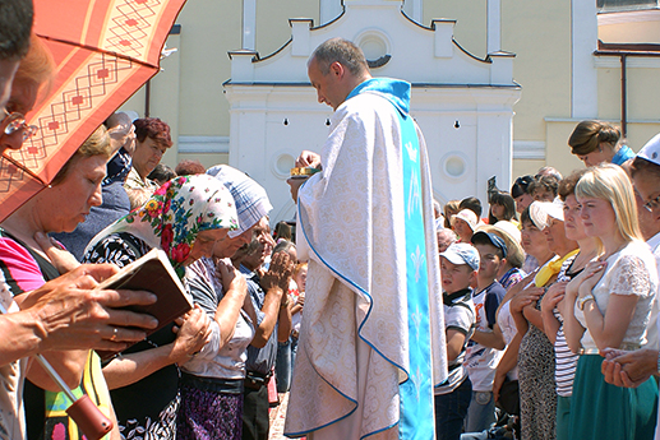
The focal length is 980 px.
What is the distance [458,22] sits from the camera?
28.8 meters

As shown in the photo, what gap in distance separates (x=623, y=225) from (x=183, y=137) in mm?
22823

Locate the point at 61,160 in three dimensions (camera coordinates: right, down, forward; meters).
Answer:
(-0.71, -0.16, 2.58)

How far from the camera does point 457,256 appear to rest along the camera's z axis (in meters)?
7.41

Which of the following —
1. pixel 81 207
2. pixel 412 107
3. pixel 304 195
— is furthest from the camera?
pixel 412 107

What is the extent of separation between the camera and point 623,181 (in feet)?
17.1

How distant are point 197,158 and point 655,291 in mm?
22452

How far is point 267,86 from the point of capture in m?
23.8

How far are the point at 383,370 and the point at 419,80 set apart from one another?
1921cm

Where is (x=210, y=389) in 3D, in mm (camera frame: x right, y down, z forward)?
(-586, 830, 4755)

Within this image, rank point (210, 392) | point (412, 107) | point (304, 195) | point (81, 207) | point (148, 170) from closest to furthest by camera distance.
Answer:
1. point (81, 207)
2. point (210, 392)
3. point (304, 195)
4. point (148, 170)
5. point (412, 107)

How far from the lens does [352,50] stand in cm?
610

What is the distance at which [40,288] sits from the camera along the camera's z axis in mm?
2185

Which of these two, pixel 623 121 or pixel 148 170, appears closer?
pixel 148 170

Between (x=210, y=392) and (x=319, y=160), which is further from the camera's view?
(x=319, y=160)

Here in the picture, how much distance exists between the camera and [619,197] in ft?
16.8

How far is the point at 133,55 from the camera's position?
8.70 ft

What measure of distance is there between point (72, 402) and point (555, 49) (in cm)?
2737

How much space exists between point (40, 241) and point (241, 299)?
5.82 ft

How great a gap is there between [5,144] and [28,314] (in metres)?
0.36

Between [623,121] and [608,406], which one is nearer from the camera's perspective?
[608,406]

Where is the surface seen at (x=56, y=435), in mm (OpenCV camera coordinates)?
(-790, 624, 2788)

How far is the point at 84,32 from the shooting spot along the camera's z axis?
2592 mm
